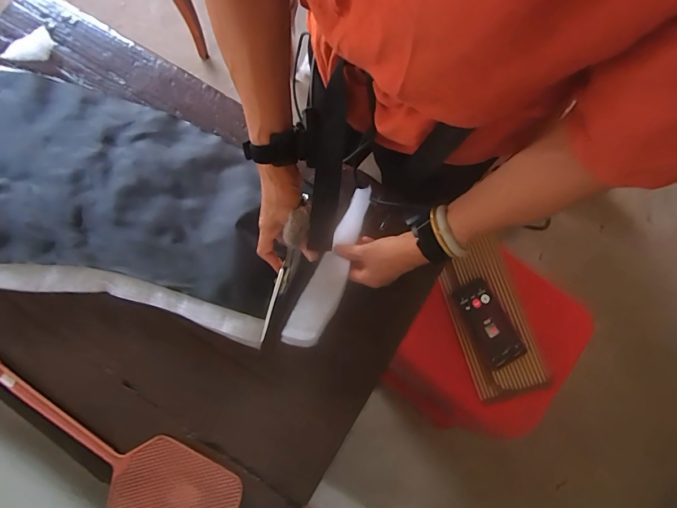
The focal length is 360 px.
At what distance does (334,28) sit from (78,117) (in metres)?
0.497

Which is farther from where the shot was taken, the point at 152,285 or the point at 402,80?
the point at 152,285

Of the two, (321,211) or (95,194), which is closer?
(321,211)

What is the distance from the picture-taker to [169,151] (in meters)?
0.566

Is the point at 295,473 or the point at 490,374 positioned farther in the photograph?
the point at 490,374

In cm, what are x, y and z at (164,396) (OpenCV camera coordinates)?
(-23.9, 19.6, 49.9)

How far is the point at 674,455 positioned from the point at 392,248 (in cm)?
123.3

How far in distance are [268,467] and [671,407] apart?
4.280ft

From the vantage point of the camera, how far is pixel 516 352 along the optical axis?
2.200 ft

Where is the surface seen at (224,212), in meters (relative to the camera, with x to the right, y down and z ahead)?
(-0.167, -0.061, 0.534)

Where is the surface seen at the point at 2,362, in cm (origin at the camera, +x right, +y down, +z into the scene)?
(-45.5, 14.7, 49.3)

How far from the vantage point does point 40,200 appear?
0.530 meters

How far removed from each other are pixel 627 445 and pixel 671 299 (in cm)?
51.2

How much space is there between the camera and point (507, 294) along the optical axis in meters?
0.707

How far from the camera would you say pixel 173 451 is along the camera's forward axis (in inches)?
18.68

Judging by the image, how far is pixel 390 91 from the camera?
281 mm

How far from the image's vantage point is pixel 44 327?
19.92 inches

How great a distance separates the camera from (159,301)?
50.3 cm

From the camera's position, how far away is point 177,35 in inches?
55.69

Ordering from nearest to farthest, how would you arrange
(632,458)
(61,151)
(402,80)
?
(402,80), (61,151), (632,458)

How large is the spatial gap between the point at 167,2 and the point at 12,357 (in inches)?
58.46

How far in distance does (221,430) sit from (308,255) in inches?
10.49

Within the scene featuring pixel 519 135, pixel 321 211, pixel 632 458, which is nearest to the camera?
pixel 519 135
